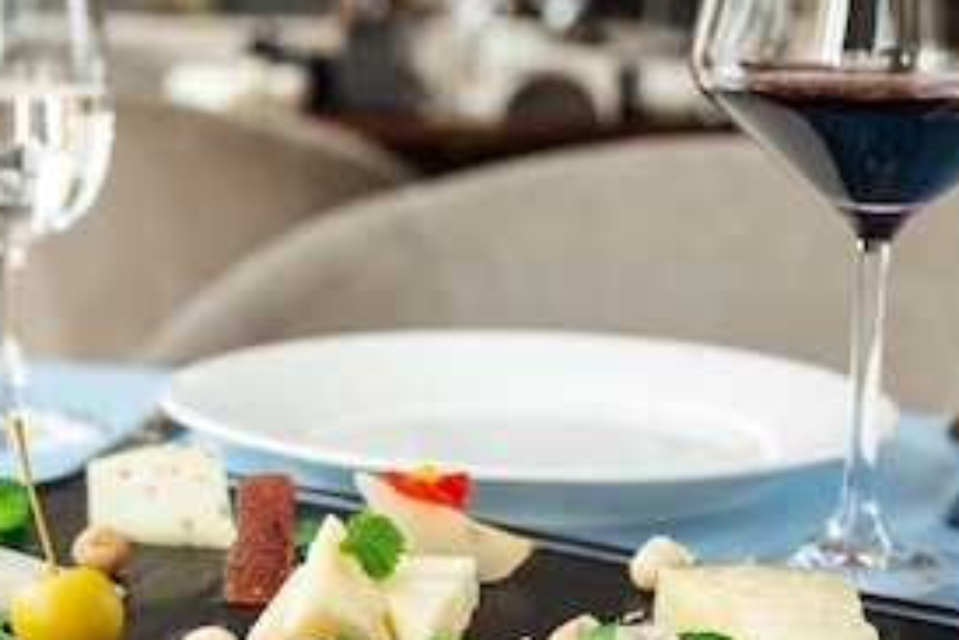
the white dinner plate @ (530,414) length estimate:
0.252 m.
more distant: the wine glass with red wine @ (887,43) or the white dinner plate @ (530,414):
The white dinner plate.
